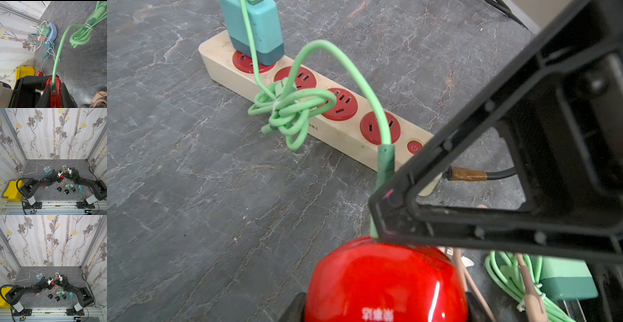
straight-line distance the beige power strip near (224,67) to the teal charger near (265,27): 6 cm
the beige power strip near (224,67) depth estimate: 23 cm
camera-to-teal charger near (265,27) distance: 21 cm
distance camera to the glossy red electric shaver near (384,294): 6 cm
distance pixel (237,155) to the glossy red electric shaver near (384,294): 19 cm
